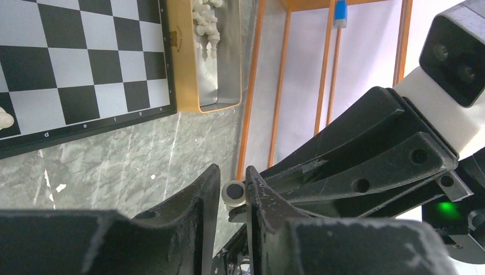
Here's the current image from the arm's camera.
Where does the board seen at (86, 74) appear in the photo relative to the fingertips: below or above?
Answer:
above
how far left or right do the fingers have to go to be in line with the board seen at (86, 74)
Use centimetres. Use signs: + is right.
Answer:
-13.7
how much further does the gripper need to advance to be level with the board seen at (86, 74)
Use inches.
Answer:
4.1
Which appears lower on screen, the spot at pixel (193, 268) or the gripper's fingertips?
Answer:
the spot at pixel (193, 268)
